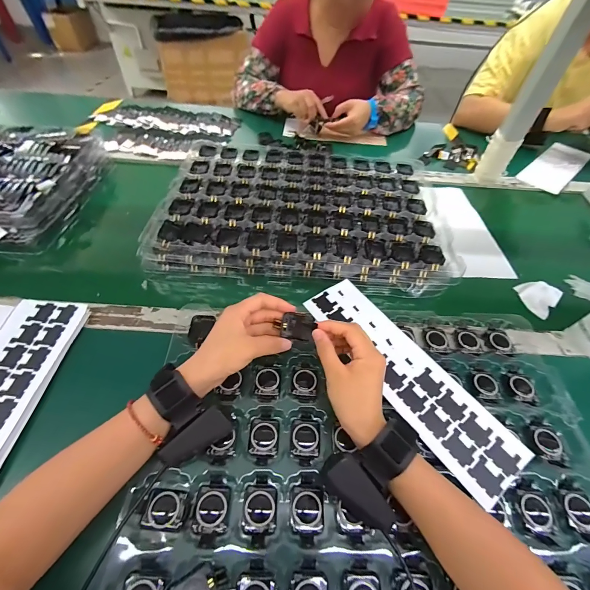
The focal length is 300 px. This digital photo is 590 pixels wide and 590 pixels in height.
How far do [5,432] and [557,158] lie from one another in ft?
3.961

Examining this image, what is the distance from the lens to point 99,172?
25.35 inches

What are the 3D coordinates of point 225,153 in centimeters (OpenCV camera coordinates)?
(-14.5, -29.7, 62.6)

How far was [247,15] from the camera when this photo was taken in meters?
2.156

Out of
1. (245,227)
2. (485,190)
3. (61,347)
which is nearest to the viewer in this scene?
(61,347)

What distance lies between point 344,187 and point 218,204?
24.1cm

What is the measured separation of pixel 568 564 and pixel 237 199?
1.995 feet

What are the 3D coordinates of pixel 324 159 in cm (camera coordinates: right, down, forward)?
(6.2, -29.0, 63.7)

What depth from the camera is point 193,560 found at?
0.259 metres

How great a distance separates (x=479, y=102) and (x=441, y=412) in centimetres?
92.6

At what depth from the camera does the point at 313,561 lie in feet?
0.876

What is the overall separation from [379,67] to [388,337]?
810 mm

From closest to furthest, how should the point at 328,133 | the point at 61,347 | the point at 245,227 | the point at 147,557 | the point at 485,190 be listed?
the point at 147,557 < the point at 61,347 < the point at 245,227 < the point at 485,190 < the point at 328,133

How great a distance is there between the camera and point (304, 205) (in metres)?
0.533

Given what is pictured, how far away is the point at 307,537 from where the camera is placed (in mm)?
279

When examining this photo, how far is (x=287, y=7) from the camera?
792 mm

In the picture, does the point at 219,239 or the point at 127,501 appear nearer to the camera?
the point at 127,501

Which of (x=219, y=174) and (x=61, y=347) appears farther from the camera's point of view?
(x=219, y=174)

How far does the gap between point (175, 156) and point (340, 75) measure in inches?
20.90

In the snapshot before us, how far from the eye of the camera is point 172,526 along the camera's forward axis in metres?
0.274

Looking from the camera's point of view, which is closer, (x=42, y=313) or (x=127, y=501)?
(x=127, y=501)

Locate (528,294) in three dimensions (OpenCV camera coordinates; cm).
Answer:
(38.4, 0.0, 48.9)

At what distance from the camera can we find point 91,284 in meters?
0.664
